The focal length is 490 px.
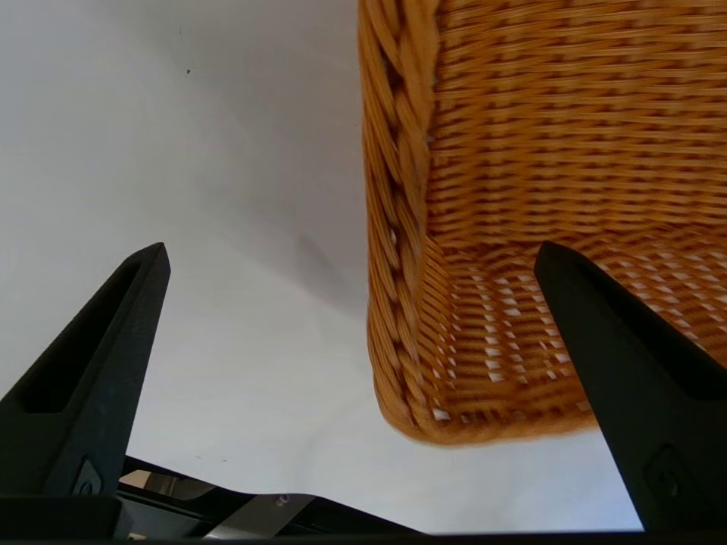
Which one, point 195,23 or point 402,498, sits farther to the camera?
point 402,498

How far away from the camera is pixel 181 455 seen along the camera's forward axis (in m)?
0.300

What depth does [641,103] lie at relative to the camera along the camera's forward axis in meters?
0.209

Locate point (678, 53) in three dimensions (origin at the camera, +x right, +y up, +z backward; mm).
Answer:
(122, 85, -200)

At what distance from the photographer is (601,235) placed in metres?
0.242

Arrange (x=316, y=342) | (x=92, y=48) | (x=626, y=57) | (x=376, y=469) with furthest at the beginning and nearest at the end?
1. (x=376, y=469)
2. (x=316, y=342)
3. (x=626, y=57)
4. (x=92, y=48)

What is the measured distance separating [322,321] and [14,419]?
193mm

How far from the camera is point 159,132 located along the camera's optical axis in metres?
0.190

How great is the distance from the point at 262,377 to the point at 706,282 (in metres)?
0.221

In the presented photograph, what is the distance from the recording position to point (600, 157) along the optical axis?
219 mm

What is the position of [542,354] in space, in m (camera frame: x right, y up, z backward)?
(0.072, -0.034, -0.205)

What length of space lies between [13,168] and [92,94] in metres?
0.047

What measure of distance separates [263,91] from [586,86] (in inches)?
5.02

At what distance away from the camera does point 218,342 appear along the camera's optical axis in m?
0.254

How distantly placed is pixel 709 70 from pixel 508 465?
0.272 meters

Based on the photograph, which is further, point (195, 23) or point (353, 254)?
point (353, 254)

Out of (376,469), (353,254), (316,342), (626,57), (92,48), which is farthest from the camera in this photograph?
(376,469)

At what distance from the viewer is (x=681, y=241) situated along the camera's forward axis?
0.244 m

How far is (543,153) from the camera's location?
214 millimetres

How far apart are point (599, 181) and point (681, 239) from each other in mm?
57

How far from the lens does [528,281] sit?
22.6 centimetres

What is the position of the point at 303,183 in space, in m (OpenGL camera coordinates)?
(-0.027, 0.039, -0.213)

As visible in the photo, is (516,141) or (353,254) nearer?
(516,141)
